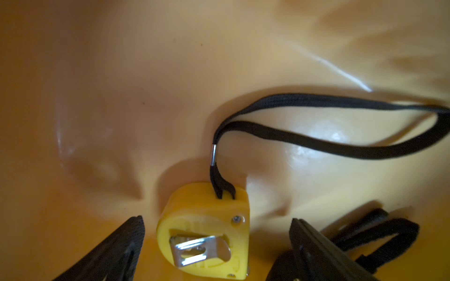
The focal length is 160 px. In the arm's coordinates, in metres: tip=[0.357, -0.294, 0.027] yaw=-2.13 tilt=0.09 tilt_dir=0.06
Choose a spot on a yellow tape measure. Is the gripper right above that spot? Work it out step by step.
Yellow tape measure: pixel (195, 212)
Going straight down, the gripper lands at: (219, 227)
Offset right in the image ≈ -0.012 m
Offset up in the image ≈ 0.022 m
Image right, in the arm's axes = (cos(yaw), sin(yaw)) = (cos(-2.13), sin(-2.13)) = (-0.531, -0.848)
Image up, in the arm's axes = (-sin(yaw), cos(yaw)) = (0.848, -0.531)
Move = offset right × image right + offset up × image up = -0.012 × (-0.531, -0.848) + 0.022 × (0.848, -0.531) = (0.025, -0.002) m
Goal = tip + move = (0.357, -0.294) + (0.025, -0.002) = (0.382, -0.296) m
Distance to move = √(0.025² + (-0.002)²) = 0.025 m
Lined up (within 0.02 m)? 0.025 ≥ 0.02, so no
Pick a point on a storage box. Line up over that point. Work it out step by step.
Storage box: pixel (121, 97)
Going straight down, the gripper lands at: (219, 227)
Offset right in the image ≈ -0.049 m
Offset up in the image ≈ 0.071 m
Image right, in the arm's axes = (cos(yaw), sin(yaw)) = (cos(-2.13), sin(-2.13)) = (-0.531, -0.848)
Image up, in the arm's axes = (-sin(yaw), cos(yaw)) = (0.848, -0.531)
Move = offset right × image right + offset up × image up = -0.049 × (-0.531, -0.848) + 0.071 × (0.848, -0.531) = (0.086, 0.004) m
Goal = tip + move = (0.357, -0.294) + (0.086, 0.004) = (0.443, -0.290) m
Distance to move = √(0.086² + 0.004²) = 0.086 m
Lined up already (within 0.02 m)? 0.086 ≥ 0.02, so no
